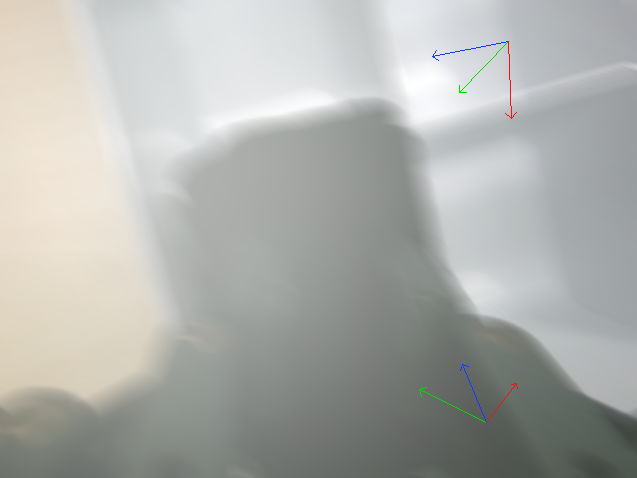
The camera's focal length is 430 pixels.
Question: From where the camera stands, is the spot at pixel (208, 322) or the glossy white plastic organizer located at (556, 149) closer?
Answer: The spot at pixel (208, 322).

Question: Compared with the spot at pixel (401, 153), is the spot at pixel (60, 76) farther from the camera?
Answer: Yes.

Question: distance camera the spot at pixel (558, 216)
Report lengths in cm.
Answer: About 16.0 cm.

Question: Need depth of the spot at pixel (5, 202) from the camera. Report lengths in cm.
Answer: About 14.8 cm.

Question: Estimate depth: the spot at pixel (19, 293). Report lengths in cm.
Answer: About 15.2 cm.

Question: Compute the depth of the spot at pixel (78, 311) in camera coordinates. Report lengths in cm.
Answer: About 15.5 cm.

